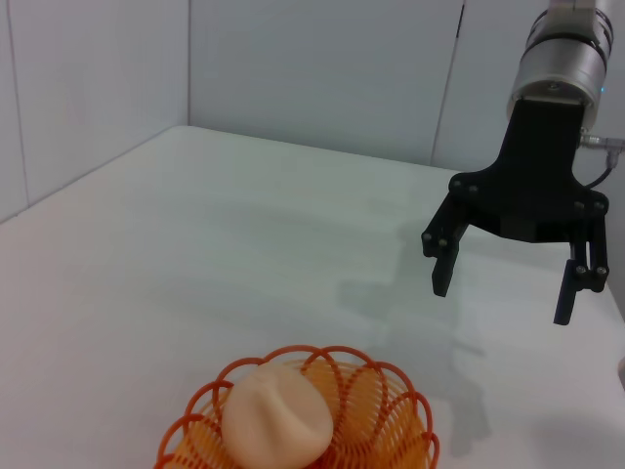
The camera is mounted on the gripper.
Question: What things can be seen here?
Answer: A robot arm with a black gripper, an orange basket, a pale rounded object, a white table and white panels can be seen.

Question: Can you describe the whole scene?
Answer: A robot arm with a black two-fingered gripper hangs over a mostly bare white surface. Near the bottom, an orange basket with a looped rim holds a pale, rounded object with a ridge on top. Plain whitish panels stand behind the surface.

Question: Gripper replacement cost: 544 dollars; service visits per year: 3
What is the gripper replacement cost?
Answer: 544 dollars

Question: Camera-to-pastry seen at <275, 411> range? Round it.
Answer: 31 centimetres

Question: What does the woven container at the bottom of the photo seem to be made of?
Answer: Plastic

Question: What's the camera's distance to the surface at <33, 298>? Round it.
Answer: 47 centimetres

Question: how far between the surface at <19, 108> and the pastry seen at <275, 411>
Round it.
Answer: 42 centimetres

